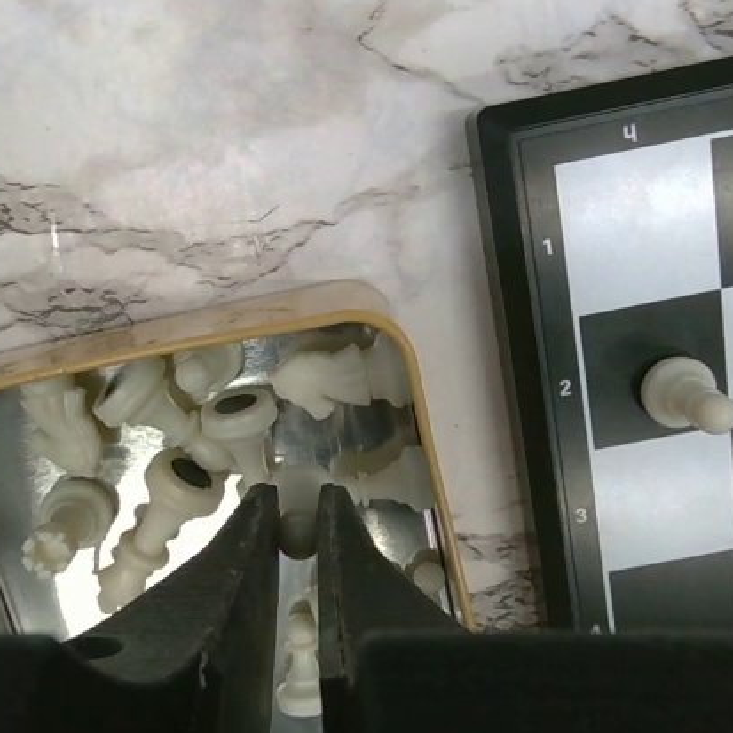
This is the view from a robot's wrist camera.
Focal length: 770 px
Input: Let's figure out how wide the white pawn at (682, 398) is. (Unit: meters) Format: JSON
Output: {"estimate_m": 0.019}
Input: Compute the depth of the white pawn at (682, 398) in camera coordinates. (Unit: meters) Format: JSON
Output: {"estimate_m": 0.165}
